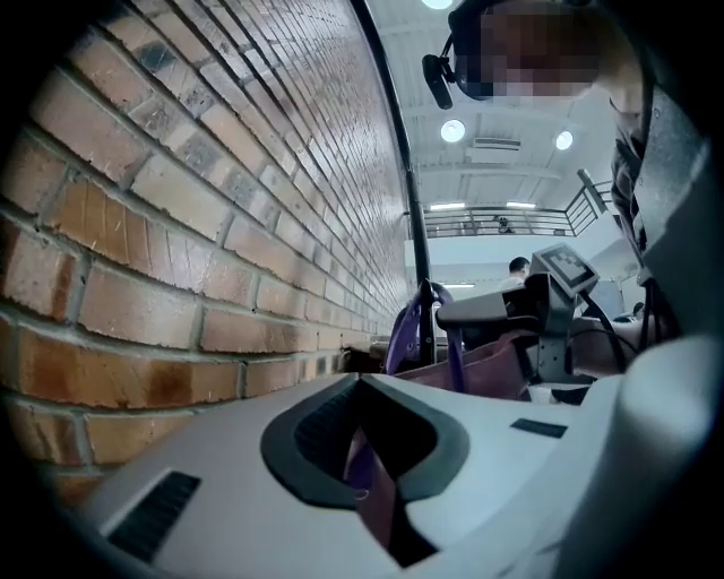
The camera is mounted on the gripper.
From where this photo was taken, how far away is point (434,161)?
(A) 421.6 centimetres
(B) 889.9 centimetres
(A)
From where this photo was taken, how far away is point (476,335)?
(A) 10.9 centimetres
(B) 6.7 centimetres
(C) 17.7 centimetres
(C)
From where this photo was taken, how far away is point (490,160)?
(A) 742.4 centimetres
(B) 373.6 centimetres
(B)
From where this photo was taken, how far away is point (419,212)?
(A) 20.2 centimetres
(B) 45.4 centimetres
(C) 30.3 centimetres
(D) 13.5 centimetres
(C)
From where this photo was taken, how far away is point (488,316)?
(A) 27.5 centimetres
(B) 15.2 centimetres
(B)
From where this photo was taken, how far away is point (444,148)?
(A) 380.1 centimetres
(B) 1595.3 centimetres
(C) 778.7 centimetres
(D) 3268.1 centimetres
(A)
